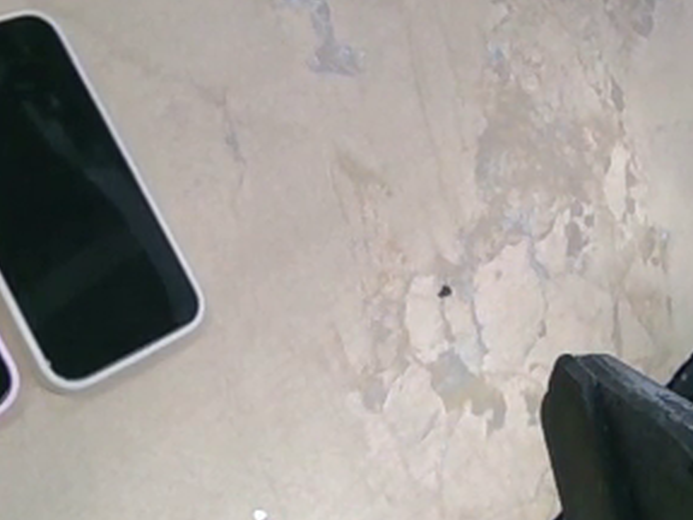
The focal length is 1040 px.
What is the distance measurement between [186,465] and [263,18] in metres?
0.22

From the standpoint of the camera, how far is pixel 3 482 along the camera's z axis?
0.37 meters

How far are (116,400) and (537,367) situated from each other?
22.6 centimetres

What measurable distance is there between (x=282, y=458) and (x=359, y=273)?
98 millimetres

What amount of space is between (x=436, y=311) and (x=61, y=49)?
215mm

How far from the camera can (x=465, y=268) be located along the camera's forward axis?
0.53 metres

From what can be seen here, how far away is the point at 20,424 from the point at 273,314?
4.76 inches

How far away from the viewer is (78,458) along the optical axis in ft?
1.28

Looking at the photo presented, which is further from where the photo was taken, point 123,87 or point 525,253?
point 525,253

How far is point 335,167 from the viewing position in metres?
0.50

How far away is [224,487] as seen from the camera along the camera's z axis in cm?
42.0

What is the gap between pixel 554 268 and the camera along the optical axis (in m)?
0.56

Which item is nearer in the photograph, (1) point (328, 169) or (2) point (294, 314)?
(2) point (294, 314)

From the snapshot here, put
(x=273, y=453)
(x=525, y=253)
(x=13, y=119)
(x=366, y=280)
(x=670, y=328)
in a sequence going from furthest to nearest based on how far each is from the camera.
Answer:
(x=670, y=328)
(x=525, y=253)
(x=366, y=280)
(x=273, y=453)
(x=13, y=119)

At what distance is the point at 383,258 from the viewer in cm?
50.0

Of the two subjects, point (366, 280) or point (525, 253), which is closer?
point (366, 280)

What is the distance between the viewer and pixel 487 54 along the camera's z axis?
58.4cm

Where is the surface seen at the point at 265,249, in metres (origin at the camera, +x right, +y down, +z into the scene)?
(-0.037, -0.005, 0.465)

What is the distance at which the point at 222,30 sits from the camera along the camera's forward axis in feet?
1.60

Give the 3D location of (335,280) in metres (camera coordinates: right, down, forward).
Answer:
(-0.005, 0.009, 0.480)

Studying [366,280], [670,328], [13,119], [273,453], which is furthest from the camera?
[670,328]

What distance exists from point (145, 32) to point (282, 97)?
0.07 metres

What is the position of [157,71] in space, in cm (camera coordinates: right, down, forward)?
(-8.5, -8.5, 46.1)
